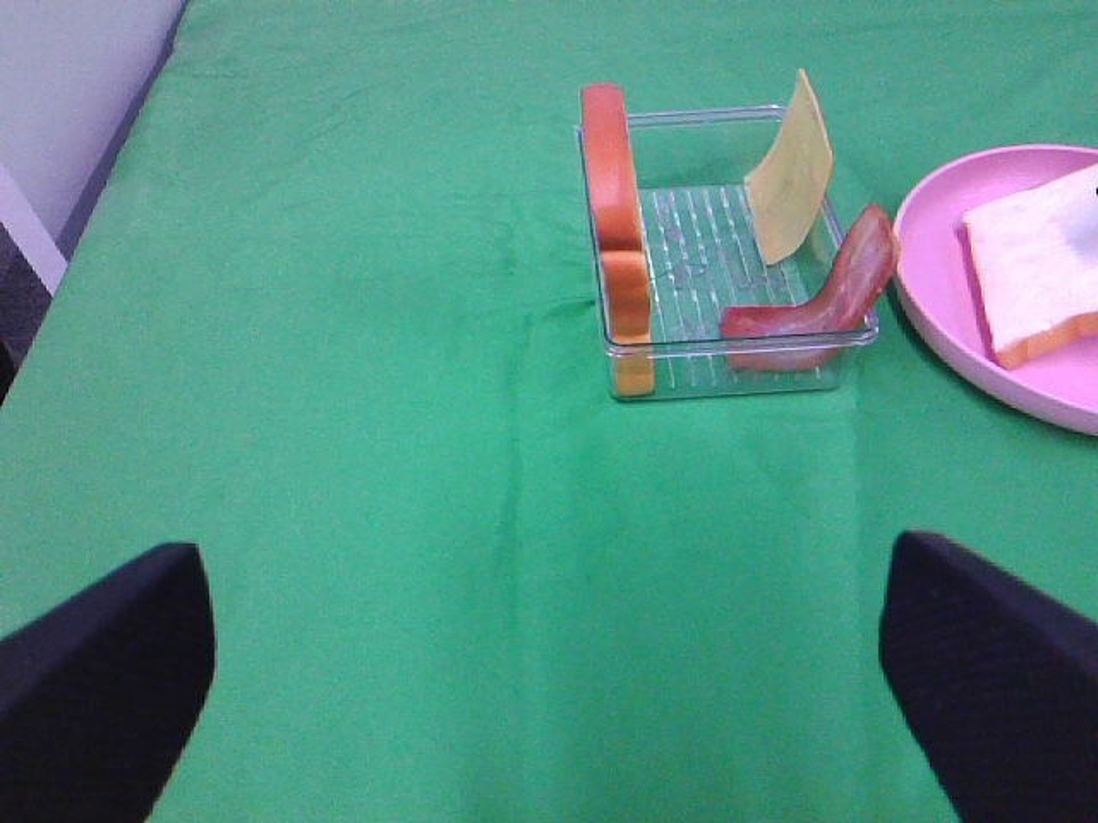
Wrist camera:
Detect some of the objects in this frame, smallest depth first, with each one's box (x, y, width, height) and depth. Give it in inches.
red sausage: [721, 204, 178, 166]; 16.1 in
white bread slice: [962, 165, 136, 204]; 18.2 in
pink plate: [896, 144, 202, 290]; 19.1 in
tan cheese slice: [745, 69, 89, 195]; 19.5 in
clear plastic container: [587, 105, 291, 294]; 20.1 in

